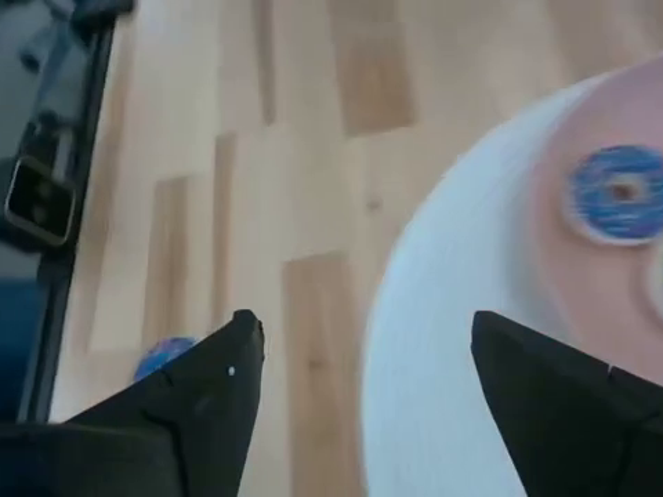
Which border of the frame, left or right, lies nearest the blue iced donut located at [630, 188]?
right

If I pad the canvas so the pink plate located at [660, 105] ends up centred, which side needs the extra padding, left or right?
right

